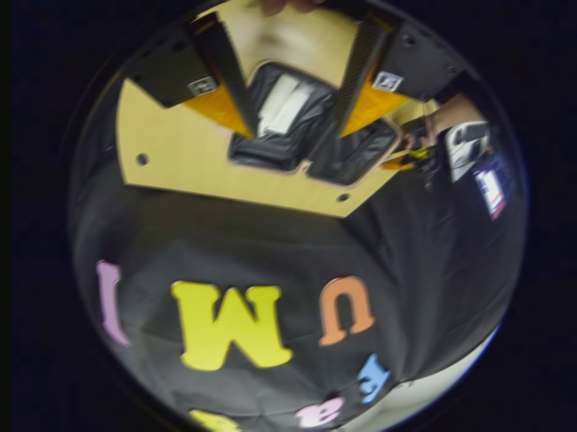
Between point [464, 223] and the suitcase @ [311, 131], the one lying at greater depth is point [464, 223].
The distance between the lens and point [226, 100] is 4 inches.
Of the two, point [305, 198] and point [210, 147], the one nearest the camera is point [210, 147].
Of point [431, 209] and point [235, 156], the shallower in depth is point [235, 156].
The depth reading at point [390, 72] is 2 inches.
